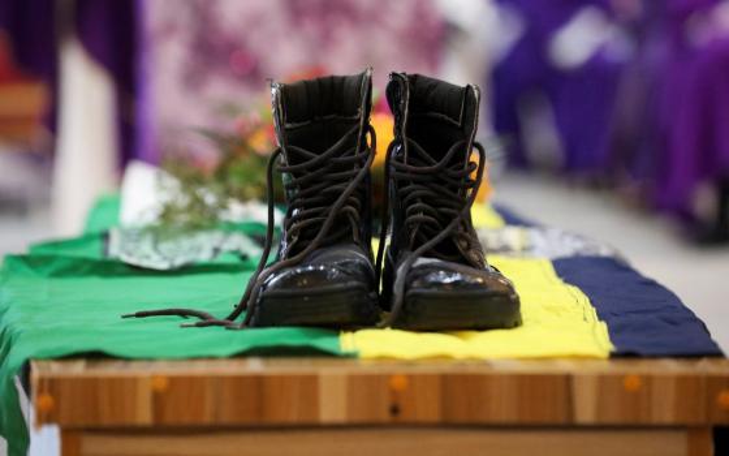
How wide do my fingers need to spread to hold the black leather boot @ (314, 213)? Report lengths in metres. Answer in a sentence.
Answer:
The physical width of the black leather boot @ (314, 213) comes out to 0.097 m.
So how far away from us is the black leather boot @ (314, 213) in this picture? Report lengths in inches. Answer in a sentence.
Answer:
Seen from the camera, the black leather boot @ (314, 213) lies at a depth of 76.8 in.
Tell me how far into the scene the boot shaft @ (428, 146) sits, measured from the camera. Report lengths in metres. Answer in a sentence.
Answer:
The estimated depth of the boot shaft @ (428, 146) from the camera is 1.970 m.
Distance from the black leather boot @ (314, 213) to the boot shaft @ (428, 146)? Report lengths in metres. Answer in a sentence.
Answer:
The segment joining the boot shaft @ (428, 146) and the black leather boot @ (314, 213) has a length of 0.130 m.
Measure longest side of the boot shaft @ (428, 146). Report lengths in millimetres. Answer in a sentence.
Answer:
From one end to the other, the boot shaft @ (428, 146) is roughly 174 mm.
